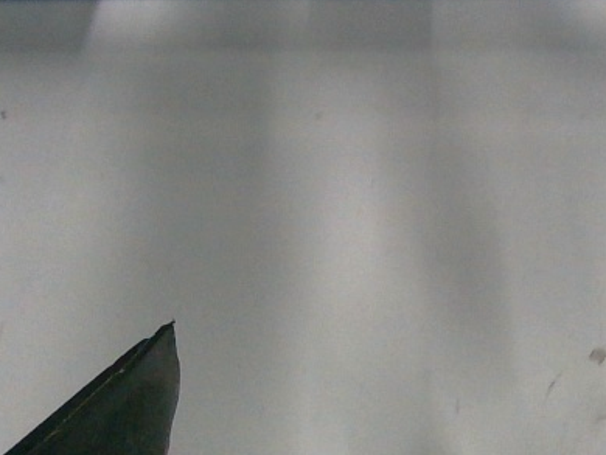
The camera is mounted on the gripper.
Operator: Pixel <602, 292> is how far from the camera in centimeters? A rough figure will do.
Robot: 21
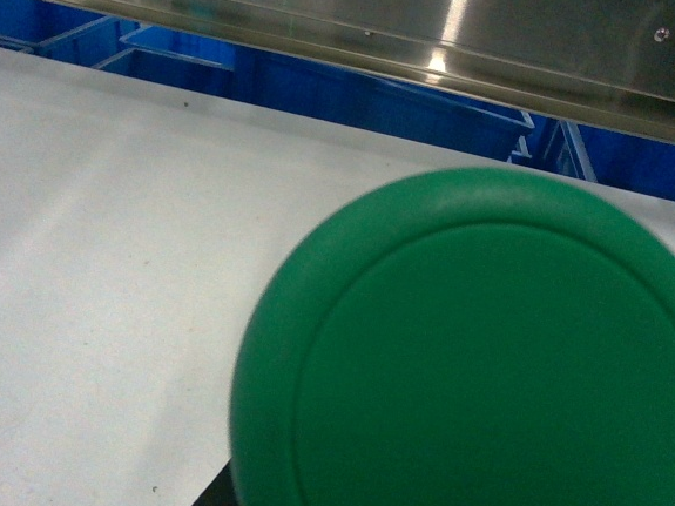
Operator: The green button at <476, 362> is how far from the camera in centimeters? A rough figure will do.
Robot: 6
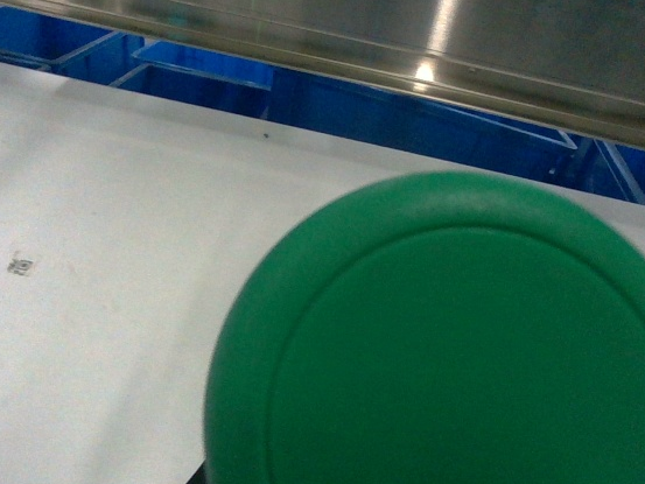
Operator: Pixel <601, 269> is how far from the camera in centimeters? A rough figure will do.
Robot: 6
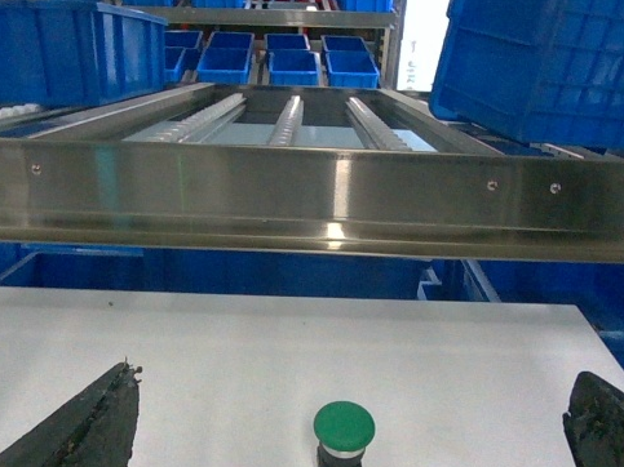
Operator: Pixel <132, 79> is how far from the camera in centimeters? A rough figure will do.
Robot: 109
